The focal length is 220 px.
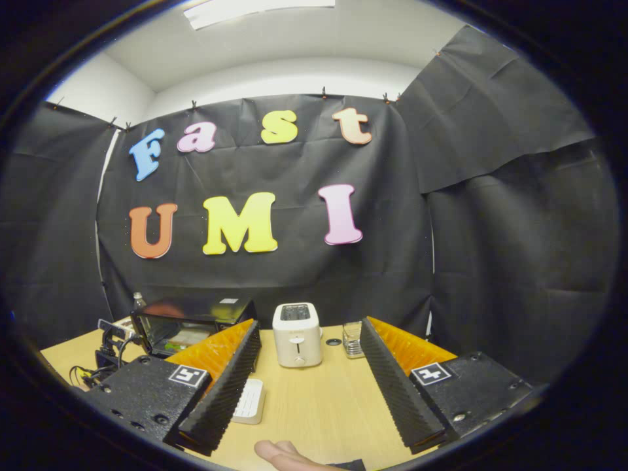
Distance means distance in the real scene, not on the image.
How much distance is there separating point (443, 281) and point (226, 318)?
0.91 metres

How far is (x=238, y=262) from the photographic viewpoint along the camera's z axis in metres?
0.94

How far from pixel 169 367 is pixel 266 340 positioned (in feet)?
2.55

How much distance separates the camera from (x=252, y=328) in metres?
0.13

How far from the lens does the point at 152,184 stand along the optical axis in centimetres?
85.5

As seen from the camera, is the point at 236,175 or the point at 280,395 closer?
the point at 280,395

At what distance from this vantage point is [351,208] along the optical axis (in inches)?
38.97

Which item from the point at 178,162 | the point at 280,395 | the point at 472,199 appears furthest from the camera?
the point at 178,162

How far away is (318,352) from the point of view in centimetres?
52.6

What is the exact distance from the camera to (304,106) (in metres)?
1.05

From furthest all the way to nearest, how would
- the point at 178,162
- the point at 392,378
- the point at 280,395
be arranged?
the point at 178,162
the point at 280,395
the point at 392,378

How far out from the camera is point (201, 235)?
0.91 m

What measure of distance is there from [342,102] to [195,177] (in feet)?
3.33

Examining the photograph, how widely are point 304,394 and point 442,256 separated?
2.774 ft

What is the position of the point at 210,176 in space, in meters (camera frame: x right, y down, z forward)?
(-0.523, -0.347, 0.941)

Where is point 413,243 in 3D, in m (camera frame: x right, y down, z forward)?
(0.485, 0.043, 0.947)

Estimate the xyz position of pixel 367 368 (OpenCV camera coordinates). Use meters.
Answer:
(0.164, 0.434, 0.481)

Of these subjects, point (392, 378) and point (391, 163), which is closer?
point (392, 378)

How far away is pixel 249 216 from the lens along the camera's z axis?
0.97 metres

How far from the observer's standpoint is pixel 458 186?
71.2 centimetres

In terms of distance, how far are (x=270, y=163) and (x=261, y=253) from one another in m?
0.52

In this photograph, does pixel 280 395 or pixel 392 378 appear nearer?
pixel 392 378

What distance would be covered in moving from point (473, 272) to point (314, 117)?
120.2 cm
